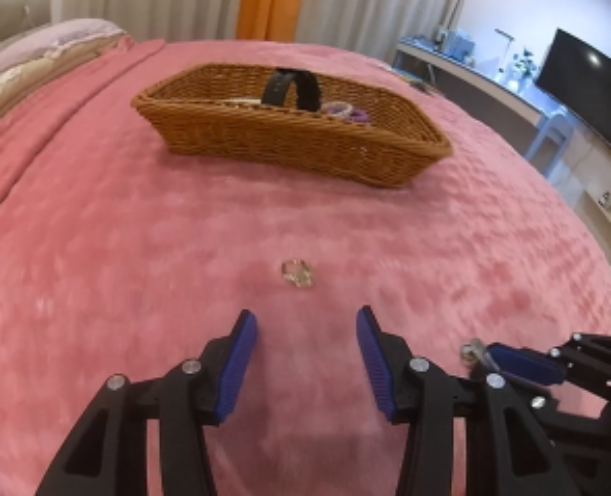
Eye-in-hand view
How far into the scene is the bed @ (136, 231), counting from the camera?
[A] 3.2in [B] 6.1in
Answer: B
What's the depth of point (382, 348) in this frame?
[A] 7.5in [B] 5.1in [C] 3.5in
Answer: C
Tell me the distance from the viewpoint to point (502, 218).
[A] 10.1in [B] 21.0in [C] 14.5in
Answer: A
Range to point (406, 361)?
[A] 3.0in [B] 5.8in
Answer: A
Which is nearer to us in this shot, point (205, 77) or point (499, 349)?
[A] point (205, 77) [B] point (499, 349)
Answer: B
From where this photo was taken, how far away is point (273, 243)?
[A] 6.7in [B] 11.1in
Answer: A
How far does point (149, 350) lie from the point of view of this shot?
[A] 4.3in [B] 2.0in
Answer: A
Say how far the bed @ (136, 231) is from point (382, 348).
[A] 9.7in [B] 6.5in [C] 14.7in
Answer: B
